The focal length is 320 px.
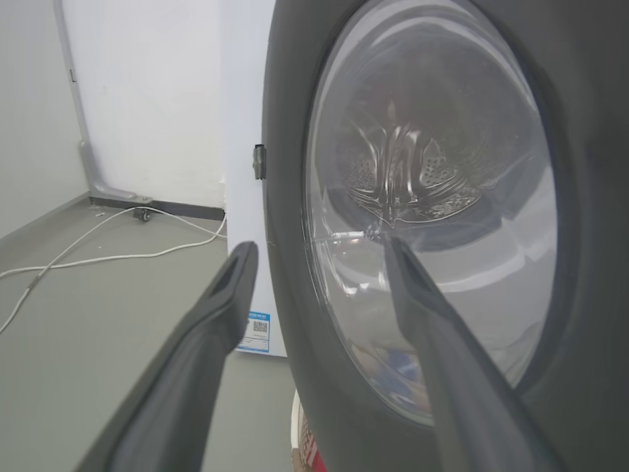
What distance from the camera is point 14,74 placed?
2.737 feet

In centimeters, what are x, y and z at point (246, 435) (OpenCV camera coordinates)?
(-12.1, 35.2, 58.1)

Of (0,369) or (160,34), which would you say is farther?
(160,34)

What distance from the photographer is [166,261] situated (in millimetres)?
996

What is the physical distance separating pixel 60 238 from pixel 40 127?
0.342m

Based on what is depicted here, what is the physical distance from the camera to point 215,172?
113.4cm

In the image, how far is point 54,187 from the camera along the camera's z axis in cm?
104.0

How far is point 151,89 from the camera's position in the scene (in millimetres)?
1019

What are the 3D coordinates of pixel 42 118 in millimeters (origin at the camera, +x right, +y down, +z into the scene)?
(-791, -343, 948)

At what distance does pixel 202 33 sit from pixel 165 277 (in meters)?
0.704

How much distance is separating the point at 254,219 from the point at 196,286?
478mm

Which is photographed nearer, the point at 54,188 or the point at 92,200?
the point at 54,188

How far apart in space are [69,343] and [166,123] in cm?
70.0

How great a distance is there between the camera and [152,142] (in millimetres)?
1114

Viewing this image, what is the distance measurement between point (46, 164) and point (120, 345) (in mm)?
653

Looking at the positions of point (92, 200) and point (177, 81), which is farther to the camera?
point (92, 200)

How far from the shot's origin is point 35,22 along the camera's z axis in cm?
85.8

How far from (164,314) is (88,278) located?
276 millimetres

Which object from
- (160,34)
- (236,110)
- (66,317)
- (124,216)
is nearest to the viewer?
(236,110)

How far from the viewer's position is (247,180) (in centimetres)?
48.8

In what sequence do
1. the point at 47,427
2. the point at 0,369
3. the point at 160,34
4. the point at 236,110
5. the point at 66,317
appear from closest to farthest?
the point at 236,110, the point at 47,427, the point at 0,369, the point at 66,317, the point at 160,34

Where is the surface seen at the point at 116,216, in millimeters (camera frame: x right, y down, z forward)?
(-715, -71, 1202)

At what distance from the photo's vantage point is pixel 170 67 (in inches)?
38.47
